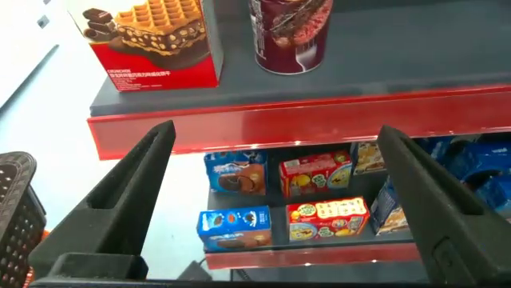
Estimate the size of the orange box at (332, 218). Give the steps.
True span ≈ 14.4 cm
Endpoints: (288, 223), (369, 214)
Span in the image = √((369 − 288)² + (223 − 214)²) = 81 px
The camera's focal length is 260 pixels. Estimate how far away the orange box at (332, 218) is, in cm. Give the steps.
Depth = focal length × true span ÷ span in the image = 260 × 14.4 ÷ 81 = 46.2 cm
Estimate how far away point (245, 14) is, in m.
0.297
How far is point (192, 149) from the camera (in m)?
0.225
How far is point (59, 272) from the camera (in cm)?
6.0
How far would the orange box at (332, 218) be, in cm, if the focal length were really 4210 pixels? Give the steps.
Depth = focal length × true span ÷ span in the image = 4210 × 14.4 ÷ 81 = 748.4 cm
